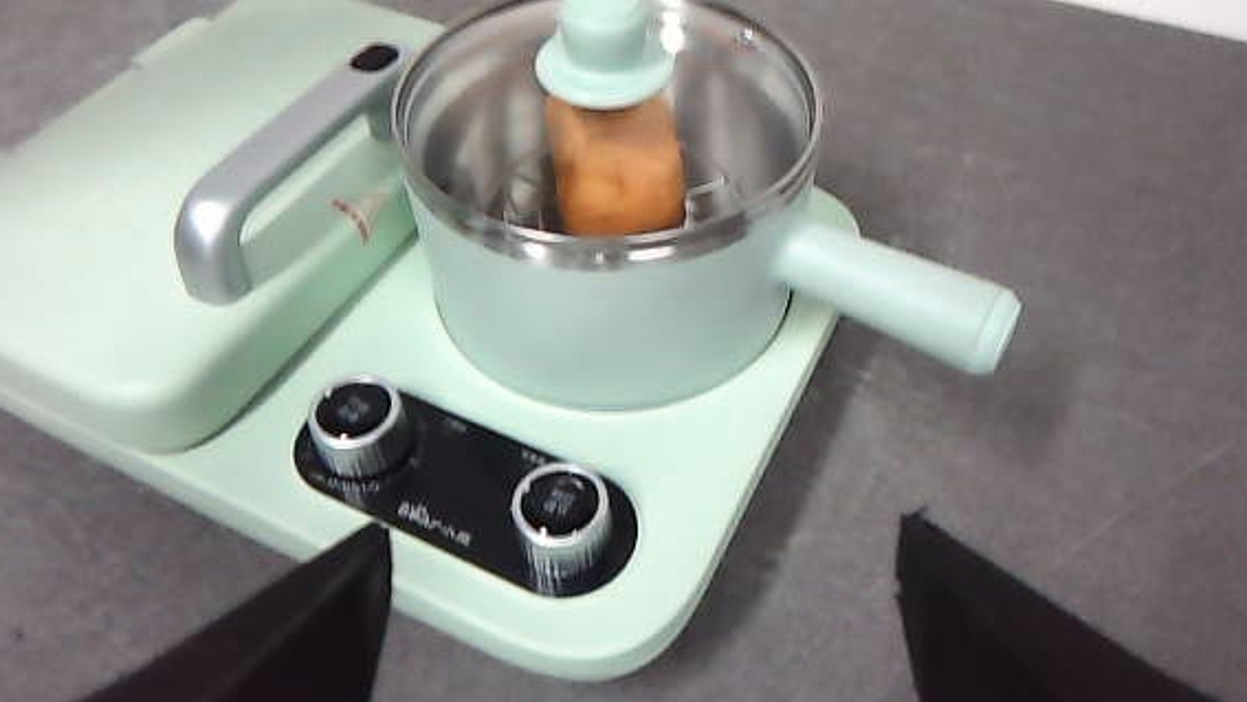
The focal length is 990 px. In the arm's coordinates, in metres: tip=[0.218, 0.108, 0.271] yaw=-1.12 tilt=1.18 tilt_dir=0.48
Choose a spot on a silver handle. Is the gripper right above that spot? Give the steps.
Silver handle: pixel (291, 137)
Where the gripper would land: below the image
Error right in the image ~ -0.142 m
Error up in the image ~ 0.253 m
Image right, in the arm's axes = (cos(yaw), sin(yaw)) = (cos(-1.12), sin(-1.12)) = (0.436, -0.900)
Image up, in the arm's axes = (-sin(yaw), cos(yaw)) = (0.900, 0.436)
Move = error right * image right + error up * image up = -0.142 * (0.436, -0.900) + 0.253 * (0.900, 0.436) = (0.166, 0.238) m
Target = tip + move = (0.218, 0.108) + (0.166, 0.238) = (0.384, 0.346) m
Distance to move = sqrt(0.166**2 + 0.238**2) = 0.290 m
Lined up (within 0.02 m)? 0.290 >= 0.02, so no
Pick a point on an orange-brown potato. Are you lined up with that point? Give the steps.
Orange-brown potato: pixel (614, 168)
Where the gripper would land: below the image
Error right in the image ~ -0.018 m
Error up in the image ~ 0.227 m
Image right, in the arm's axes = (cos(yaw), sin(yaw)) = (cos(-1.12), sin(-1.12)) = (0.436, -0.900)
Image up, in the arm's axes = (-sin(yaw), cos(yaw)) = (0.900, 0.436)
Move = error right * image right + error up * image up = -0.018 * (0.436, -0.900) + 0.227 * (0.900, 0.436) = (0.196, 0.115) m
Target = tip + move = (0.218, 0.108) + (0.196, 0.115) = (0.414, 0.223) m
Distance to move = sqrt(0.196**2 + 0.115**2) = 0.227 m
Lined up (within 0.02 m)? 0.227 >= 0.02, so no
